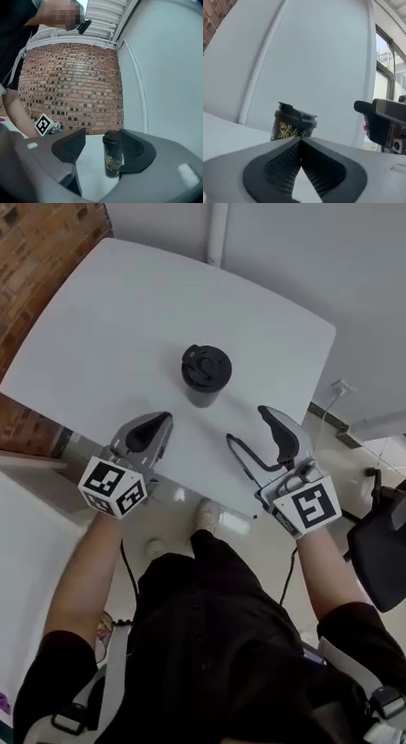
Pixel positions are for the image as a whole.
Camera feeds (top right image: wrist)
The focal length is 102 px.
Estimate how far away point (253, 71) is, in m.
0.58
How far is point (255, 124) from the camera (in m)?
0.58
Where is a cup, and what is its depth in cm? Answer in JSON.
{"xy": [293, 121], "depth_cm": 16.8}
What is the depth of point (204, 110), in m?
0.49
